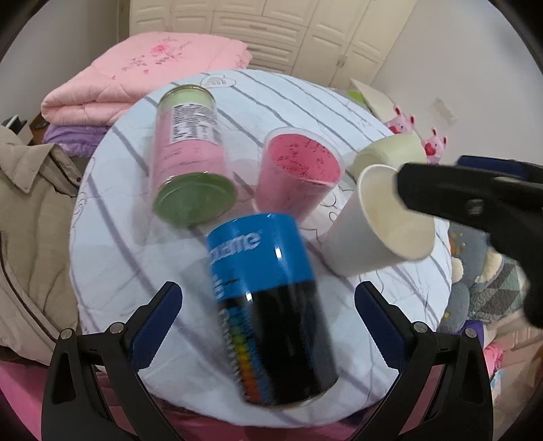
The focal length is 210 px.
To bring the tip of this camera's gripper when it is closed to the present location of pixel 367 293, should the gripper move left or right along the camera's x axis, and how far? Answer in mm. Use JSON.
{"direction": "right", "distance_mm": 51}

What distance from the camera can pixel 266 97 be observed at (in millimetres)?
296

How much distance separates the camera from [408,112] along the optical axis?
115.6 cm

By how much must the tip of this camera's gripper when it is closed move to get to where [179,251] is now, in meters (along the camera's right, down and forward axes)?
(-0.068, -0.013, 0.023)

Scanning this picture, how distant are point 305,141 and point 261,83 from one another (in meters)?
0.242

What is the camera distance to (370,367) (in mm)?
140

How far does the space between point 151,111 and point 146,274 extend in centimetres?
22.1

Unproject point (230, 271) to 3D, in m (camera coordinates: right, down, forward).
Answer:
(-0.019, 0.026, 0.108)

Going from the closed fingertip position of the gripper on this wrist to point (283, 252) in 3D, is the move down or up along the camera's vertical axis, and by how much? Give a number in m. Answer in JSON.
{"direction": "up", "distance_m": 0.019}

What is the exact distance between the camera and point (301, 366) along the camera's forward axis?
0.282 feet

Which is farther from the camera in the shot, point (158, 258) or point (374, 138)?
point (374, 138)

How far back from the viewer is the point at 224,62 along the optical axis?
0.765 metres

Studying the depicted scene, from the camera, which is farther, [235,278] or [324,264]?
[324,264]

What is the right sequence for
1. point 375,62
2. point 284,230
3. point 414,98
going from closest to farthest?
point 284,230
point 414,98
point 375,62

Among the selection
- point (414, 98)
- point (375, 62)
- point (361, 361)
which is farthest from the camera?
point (375, 62)

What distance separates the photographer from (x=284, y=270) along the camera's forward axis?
10.6 centimetres

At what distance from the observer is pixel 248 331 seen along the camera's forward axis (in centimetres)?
9.5

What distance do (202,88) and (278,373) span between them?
241mm

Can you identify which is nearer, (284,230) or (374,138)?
(284,230)

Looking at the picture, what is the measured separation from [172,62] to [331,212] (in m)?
0.915

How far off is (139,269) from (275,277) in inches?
4.24

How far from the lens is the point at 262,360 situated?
88 mm

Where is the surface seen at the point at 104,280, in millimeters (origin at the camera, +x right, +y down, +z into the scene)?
(-128, 45, 124)

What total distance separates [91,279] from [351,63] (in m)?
2.180

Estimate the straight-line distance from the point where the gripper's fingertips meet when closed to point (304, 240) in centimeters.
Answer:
7.0

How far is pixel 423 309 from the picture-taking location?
181mm
